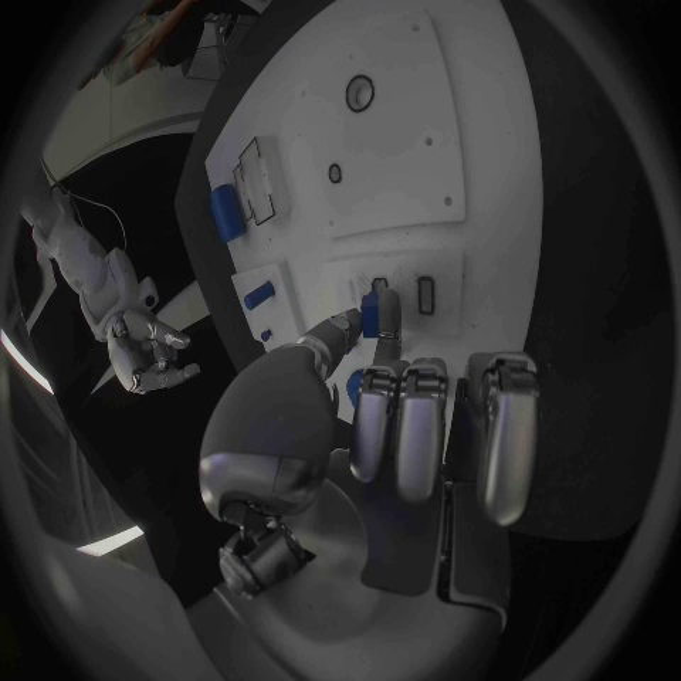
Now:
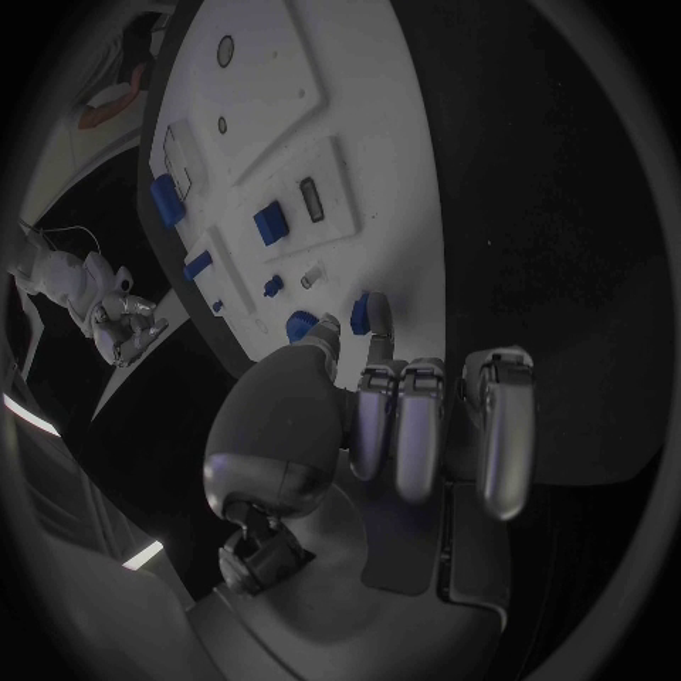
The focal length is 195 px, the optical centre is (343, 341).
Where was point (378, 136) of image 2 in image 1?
[496, 269]
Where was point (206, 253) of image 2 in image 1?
[269, 284]
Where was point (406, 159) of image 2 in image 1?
[511, 295]
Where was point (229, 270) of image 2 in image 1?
[293, 308]
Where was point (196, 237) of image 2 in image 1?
[257, 263]
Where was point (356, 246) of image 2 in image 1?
[449, 341]
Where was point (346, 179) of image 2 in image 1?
[461, 291]
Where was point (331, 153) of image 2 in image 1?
[458, 269]
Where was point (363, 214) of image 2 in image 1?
[464, 321]
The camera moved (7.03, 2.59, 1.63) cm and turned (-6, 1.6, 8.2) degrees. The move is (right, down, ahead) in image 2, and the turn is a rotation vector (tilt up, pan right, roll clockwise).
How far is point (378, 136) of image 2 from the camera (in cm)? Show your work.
Same point in image 1: (496, 269)
Lens distortion: too large to triangulate
Estimated depth ≈ 8.0 cm
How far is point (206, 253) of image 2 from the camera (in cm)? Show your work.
Same point in image 1: (269, 284)
Lens distortion: too large to triangulate
Estimated depth ≈ 20.5 cm
